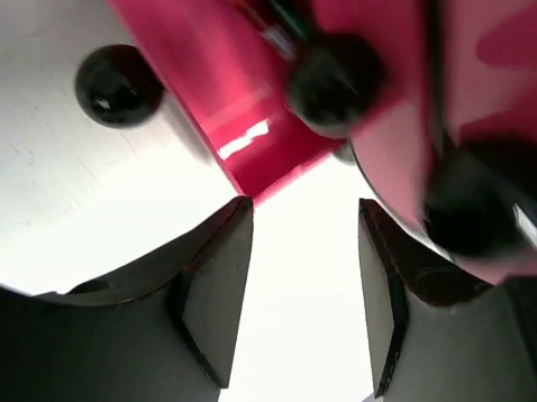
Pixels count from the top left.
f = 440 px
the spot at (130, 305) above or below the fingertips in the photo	below
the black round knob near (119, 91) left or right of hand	left
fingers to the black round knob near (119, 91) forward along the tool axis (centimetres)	3.4
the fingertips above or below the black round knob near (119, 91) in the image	below
